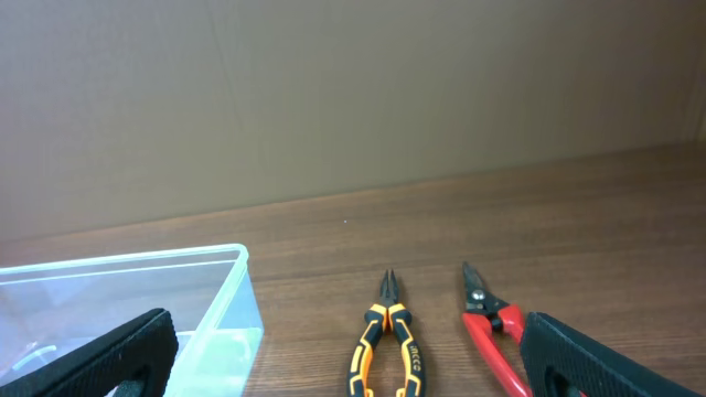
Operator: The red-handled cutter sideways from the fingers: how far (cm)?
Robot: right by 12.5 centimeters
